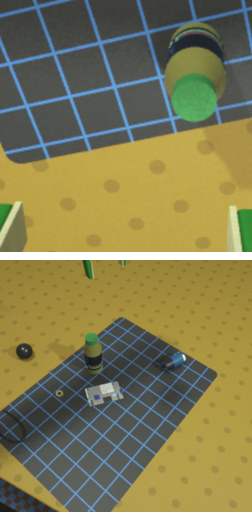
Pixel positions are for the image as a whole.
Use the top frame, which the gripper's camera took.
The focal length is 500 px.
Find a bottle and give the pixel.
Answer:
(194, 71)

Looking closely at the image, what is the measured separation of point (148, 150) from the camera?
0.482 m

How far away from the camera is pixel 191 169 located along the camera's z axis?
0.485m

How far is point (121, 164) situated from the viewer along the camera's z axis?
49.3cm

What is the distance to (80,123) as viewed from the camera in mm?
478
